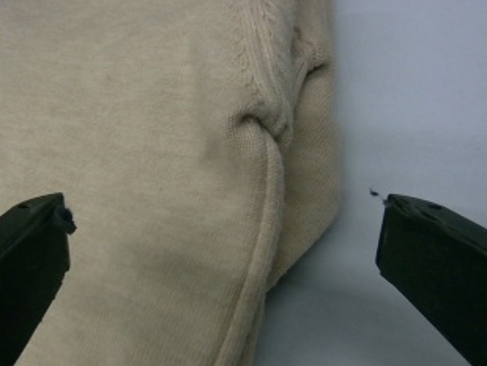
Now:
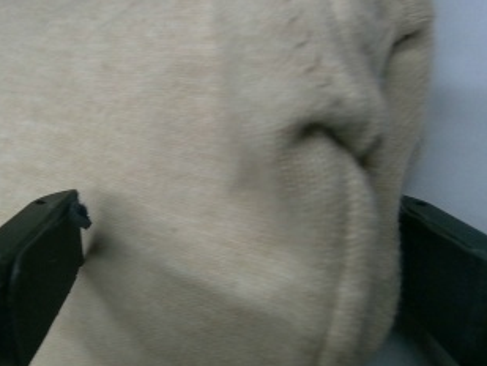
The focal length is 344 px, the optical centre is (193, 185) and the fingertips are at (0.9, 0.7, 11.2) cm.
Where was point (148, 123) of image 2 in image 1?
[142, 119]
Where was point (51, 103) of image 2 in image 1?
[65, 103]
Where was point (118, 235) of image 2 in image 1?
[118, 197]
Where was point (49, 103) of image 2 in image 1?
[63, 103]
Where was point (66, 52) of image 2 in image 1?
[77, 66]
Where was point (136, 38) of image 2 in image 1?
[133, 59]
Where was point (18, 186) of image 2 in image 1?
[38, 165]
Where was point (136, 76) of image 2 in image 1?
[133, 86]
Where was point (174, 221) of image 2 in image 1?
[161, 184]
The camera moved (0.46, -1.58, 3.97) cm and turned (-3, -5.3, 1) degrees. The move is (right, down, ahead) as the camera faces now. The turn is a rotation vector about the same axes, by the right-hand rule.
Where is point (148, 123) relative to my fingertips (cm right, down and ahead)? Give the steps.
Same point in image 1: (142, 119)
Lens distortion: small
With the camera's turn undone = (142, 119) rotated by (3, 5.3, -1) degrees = (172, 101)
Shift in x = 172 - 148 = 24 px
Pixels from centre = 172 - 193 = -21 px
Depth = (focal length * move right - pixels from centre * move ahead) / shift = (344 * 0.46 - (-21) * 3.97) / 24 = (158.24 - (-83.37)) / 24 = 241.61 / 24 = 10.1 cm
Right of the camera = (x - centre x) * depth / focal length = (148 - 193) * 10.1 / 344 = -1.3 cm
Down from the camera = (y - centre y) * depth / focal length = (123 - 185) * 10.1 / 344 = -1.8 cm
Offset = (right, down, depth) - fingertips = (-1.3, -1.8, 10.1) - (0.9, 0.7, 11.2) = (-2.2, -2.5, -1.1) cm
Between the fingers? no
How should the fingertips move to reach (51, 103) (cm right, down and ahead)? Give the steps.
Same point in image 1: (65, 103)
Lens distortion: small
With the camera's turn undone = (65, 103) rotated by (3, 5.3, -1) degrees = (97, 88)
Shift in x = 97 - 51 = 46 px
Pixels from centre = 97 - 193 = -96 px
Depth = (focal length * move right - pixels from centre * move ahead) / shift = (344 * 0.46 - (-96) * 3.97) / 46 = (158.24 - (-381.12)) / 46 = 539.36 / 46 = 11.7 cm
Right of the camera = (x - centre x) * depth / focal length = (51 - 193) * 11.7 / 344 = -4.8 cm
Down from the camera = (y - centre y) * depth / focal length = (103 - 185) * 11.7 / 344 = -2.8 cm
Offset = (right, down, depth) - fingertips = (-4.8, -2.8, 11.7) - (0.9, 0.7, 11.2) = (-5.7, -3.5, 0.5) cm
Between the fingers? no
